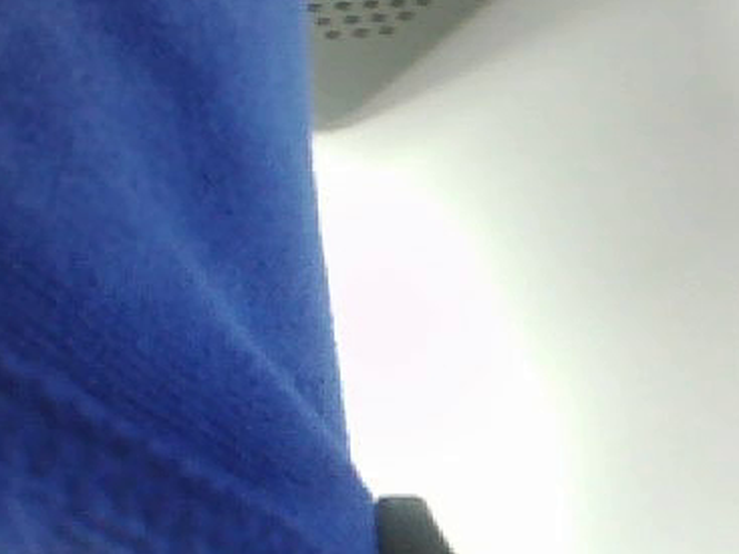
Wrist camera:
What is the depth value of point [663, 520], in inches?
~14.5 in.
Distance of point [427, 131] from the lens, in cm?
~46.8 cm.
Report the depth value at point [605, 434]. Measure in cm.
~38.6 cm.
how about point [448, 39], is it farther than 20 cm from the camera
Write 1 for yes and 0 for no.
1
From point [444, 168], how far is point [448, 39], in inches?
~2.7 in.
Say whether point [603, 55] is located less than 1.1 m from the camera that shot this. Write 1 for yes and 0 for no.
1
